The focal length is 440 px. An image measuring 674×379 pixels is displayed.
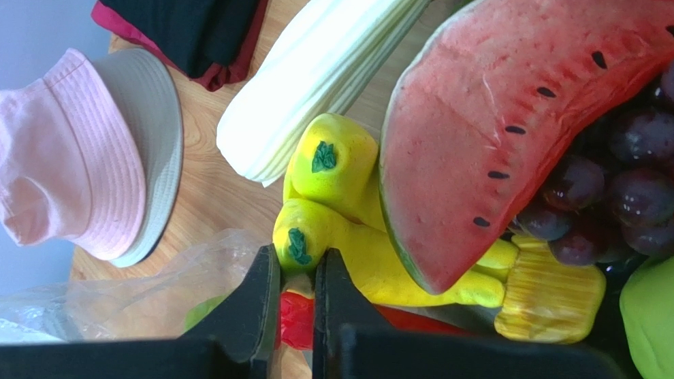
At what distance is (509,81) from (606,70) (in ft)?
0.101

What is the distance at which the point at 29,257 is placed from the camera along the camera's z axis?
63.8cm

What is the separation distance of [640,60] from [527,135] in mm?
44

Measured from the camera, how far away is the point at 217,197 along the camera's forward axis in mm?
420

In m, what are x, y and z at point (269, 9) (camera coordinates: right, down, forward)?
(-0.059, -0.154, 0.377)

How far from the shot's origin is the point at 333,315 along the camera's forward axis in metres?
0.086

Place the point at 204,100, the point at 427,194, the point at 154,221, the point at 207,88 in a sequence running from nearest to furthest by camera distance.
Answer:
the point at 427,194, the point at 207,88, the point at 204,100, the point at 154,221

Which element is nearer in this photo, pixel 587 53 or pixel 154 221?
pixel 587 53

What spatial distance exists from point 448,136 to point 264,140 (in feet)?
0.266

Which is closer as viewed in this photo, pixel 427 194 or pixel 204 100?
pixel 427 194

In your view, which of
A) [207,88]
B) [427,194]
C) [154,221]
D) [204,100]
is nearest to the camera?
[427,194]

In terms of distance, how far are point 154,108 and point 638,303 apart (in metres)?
0.431

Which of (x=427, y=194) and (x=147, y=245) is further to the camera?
(x=147, y=245)

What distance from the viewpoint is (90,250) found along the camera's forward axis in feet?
1.644

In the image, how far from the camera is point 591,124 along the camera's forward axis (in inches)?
6.54

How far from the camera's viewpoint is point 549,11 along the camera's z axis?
169 mm

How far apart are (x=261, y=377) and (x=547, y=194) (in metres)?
0.148

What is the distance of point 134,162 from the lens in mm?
432

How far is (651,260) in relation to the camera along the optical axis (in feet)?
0.591

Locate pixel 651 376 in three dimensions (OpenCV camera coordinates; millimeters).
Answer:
(117, 70, 173)

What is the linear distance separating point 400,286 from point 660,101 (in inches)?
4.32

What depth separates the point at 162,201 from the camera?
46.3 cm

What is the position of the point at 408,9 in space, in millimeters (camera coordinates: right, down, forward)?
(27, -70, 177)
